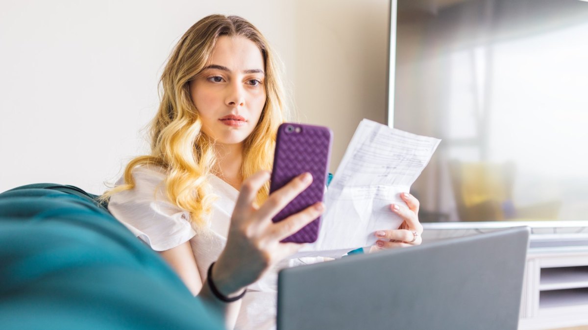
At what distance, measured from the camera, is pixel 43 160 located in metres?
1.73

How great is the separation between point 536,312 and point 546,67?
1174 millimetres

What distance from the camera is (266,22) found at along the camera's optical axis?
81.1 inches

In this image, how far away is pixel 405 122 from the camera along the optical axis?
2.05m

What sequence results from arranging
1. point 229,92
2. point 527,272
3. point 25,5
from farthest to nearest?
point 527,272
point 25,5
point 229,92

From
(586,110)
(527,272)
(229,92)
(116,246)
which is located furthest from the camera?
(586,110)

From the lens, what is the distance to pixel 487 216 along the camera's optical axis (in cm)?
223

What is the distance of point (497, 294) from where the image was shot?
542 mm

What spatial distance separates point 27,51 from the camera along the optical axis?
5.54ft

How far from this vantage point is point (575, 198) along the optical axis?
244 cm

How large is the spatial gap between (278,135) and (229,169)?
69 cm

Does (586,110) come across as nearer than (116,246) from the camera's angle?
No

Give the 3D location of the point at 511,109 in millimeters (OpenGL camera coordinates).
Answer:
(1047, 268, -2242)

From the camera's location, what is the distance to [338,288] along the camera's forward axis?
40 cm

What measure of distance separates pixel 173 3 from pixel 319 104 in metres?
0.77

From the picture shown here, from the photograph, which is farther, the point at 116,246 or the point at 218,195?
the point at 218,195

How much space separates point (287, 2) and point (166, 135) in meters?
1.20

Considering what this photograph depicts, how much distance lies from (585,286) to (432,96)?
111 centimetres

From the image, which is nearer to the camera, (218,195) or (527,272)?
(218,195)

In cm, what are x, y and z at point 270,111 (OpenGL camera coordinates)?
(-6, 15, -126)

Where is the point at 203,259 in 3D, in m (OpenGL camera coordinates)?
(-0.20, -0.21, -1.04)

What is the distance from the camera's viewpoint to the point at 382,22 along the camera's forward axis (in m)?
2.31

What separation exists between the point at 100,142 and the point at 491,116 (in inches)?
68.6
